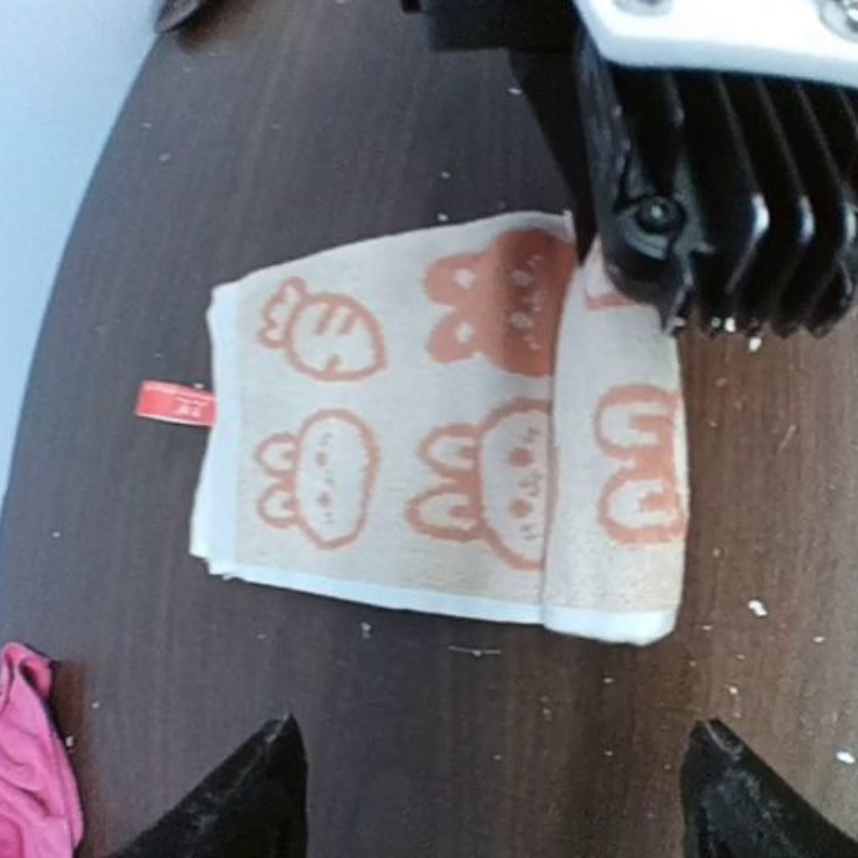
Operator: With the camera turning leftward, would whatever is at the centre of the current view leave the shot earlier or later than the red tag at column 166, row 402?
Robot: earlier
Operator: Should a centred tool travel away from or towards the left side of the frame to grab the red tag at column 166, row 402?
Robot: towards
